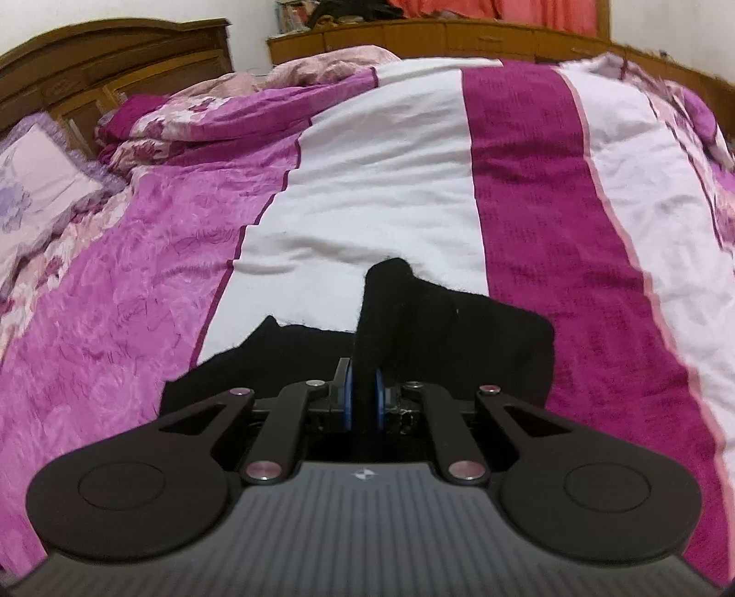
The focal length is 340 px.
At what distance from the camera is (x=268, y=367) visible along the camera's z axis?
0.280 metres

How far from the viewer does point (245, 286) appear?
38.3 cm

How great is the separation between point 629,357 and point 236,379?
1.148 ft

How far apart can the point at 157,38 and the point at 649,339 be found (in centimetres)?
190.1

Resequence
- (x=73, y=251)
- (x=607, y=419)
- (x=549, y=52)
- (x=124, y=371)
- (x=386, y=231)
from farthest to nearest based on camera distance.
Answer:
(x=549, y=52)
(x=73, y=251)
(x=386, y=231)
(x=124, y=371)
(x=607, y=419)

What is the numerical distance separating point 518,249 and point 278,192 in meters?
0.375

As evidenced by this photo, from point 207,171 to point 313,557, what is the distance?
0.757 m

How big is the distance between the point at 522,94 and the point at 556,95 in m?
0.064

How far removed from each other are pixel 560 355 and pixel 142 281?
518 millimetres

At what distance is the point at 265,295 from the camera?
369 millimetres

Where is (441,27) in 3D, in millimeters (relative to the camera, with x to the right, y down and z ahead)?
(472, -1637, 1690)

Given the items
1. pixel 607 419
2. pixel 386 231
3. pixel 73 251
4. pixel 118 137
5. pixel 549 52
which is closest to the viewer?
pixel 607 419

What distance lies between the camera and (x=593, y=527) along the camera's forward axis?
0.035 m

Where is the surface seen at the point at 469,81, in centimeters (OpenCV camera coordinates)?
(16.5, -32.8, 46.5)

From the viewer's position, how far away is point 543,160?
1.426 feet

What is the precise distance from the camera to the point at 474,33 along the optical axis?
1.656m

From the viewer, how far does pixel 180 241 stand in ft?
1.524

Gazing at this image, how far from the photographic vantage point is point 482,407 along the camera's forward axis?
0.080 m

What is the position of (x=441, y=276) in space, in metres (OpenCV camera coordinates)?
(0.076, -0.010, 0.345)

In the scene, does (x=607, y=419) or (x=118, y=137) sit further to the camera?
(x=118, y=137)

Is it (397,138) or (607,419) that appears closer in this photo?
(607,419)

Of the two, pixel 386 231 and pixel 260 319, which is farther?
pixel 386 231

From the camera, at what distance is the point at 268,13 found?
6.115 feet
